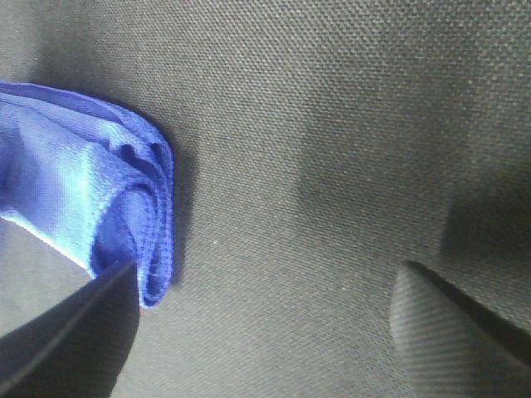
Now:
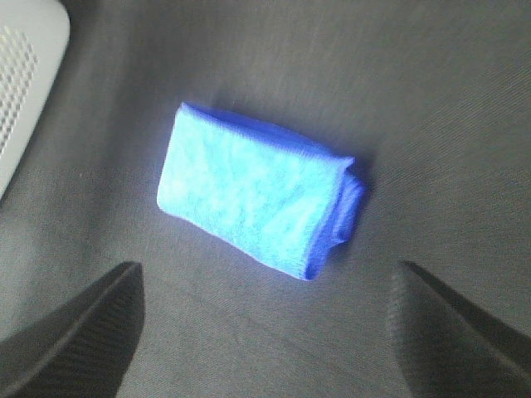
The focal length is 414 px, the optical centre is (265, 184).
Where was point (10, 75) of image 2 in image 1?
out of view
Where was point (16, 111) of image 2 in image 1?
out of view
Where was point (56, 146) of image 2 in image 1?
out of view
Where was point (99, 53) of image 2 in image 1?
out of view
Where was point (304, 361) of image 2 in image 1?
out of view
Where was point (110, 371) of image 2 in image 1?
on the gripper
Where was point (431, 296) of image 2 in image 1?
on the gripper
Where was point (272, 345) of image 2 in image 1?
out of view
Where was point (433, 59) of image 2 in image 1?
out of view
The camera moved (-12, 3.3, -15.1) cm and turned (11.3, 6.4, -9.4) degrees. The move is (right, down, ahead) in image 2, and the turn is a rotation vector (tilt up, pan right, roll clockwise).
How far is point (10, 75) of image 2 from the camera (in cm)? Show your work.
In image 1: out of view, so can't triangulate
Depth ~ 44.5 cm
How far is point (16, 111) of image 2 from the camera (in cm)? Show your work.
In image 1: out of view, so can't triangulate
Depth ~ 47.1 cm
